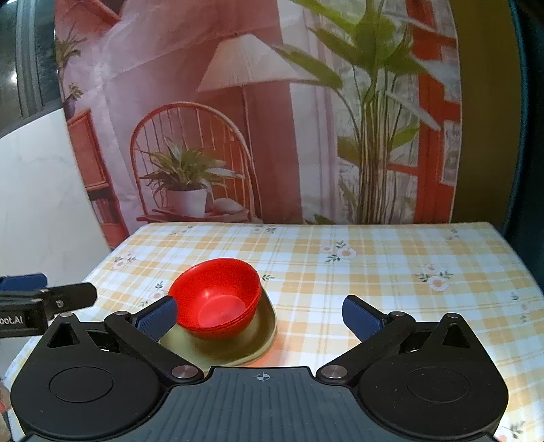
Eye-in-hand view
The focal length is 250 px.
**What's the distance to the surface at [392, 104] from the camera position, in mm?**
The depth of the surface at [392, 104] is 436 millimeters.

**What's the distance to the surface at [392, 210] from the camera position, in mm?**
The depth of the surface at [392, 210] is 560 millimeters.

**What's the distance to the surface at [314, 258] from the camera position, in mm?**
The depth of the surface at [314, 258] is 459 millimeters.

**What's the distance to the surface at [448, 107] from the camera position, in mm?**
The depth of the surface at [448, 107] is 387 millimeters.

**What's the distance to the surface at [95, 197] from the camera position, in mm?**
The depth of the surface at [95, 197] is 865 millimeters.

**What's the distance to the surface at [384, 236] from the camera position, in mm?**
The depth of the surface at [384, 236] is 481 millimeters.

